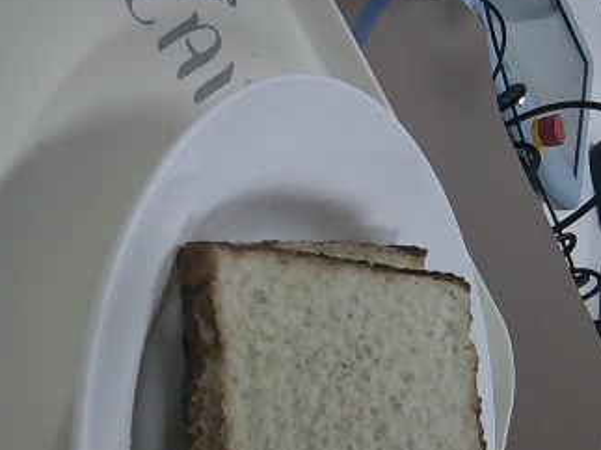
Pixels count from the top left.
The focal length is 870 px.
From where this photo was taken, how far away is the surface at 250,315 (cm)?
Answer: 22.9
Please tell me whether the surface at 10,56 or the surface at 404,285 is farther from the camera.
Answer: surface at 404,285
What's the distance to the surface at 410,378 from the camera position (cm)?
Answer: 27.2
Depth of the surface at 4,186 from the viewer (cm)?
Answer: 20.7
The surface at 410,378 to the surface at 482,123, how far (cm)?
Answer: 25.1
Which is closer: the surface at 482,123, the surface at 51,144?
Answer: surface at 51,144
